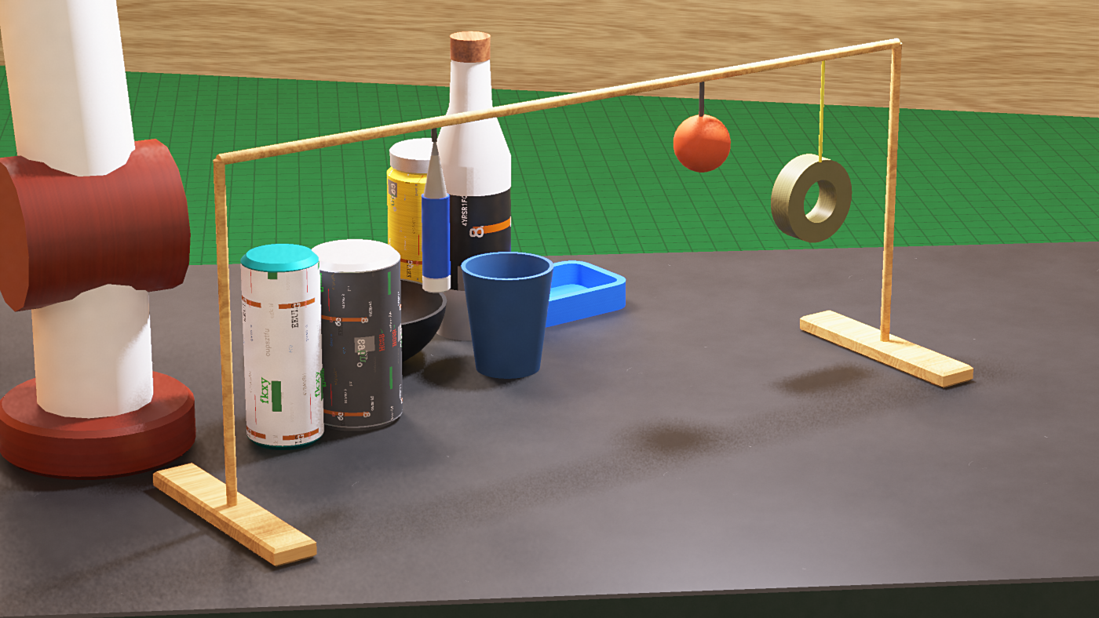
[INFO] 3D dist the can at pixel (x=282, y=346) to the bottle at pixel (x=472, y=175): 0.27 meters
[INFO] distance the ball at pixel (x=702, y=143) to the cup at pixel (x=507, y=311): 0.21 meters
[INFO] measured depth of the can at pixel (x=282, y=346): 1.84 meters
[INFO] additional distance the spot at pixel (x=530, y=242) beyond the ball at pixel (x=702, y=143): 2.78 meters
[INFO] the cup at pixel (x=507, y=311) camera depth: 1.99 meters
